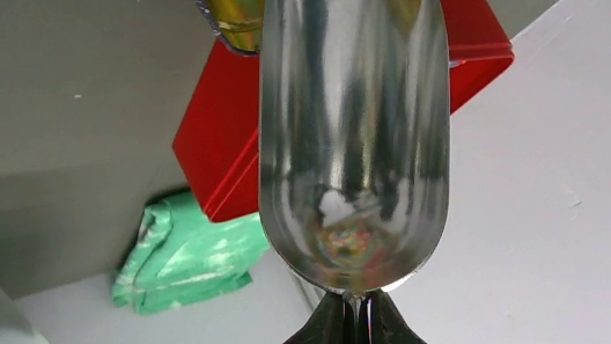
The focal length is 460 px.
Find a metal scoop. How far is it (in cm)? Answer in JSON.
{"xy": [355, 93], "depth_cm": 11.1}
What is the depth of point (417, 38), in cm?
11.2
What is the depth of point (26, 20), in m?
0.171
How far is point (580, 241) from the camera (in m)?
0.459
